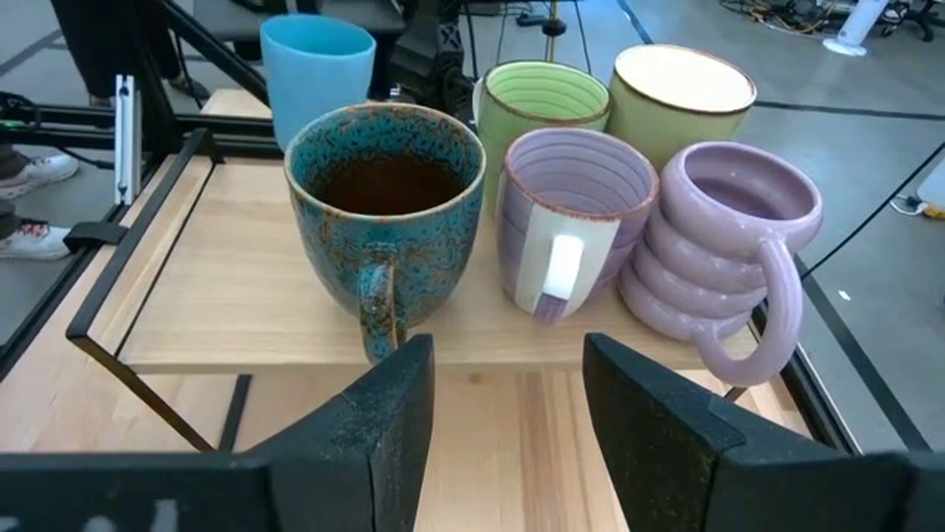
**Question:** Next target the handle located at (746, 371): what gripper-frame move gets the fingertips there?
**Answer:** right by 13.4 centimeters, then down by 8.5 centimeters, then forward by 12.2 centimeters

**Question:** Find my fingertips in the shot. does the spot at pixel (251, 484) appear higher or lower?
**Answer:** lower

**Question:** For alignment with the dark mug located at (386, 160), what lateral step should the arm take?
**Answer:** left by 6.2 centimeters

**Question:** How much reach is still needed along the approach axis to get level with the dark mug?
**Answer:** 18.6 centimeters

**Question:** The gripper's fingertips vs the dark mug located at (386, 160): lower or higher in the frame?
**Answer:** lower

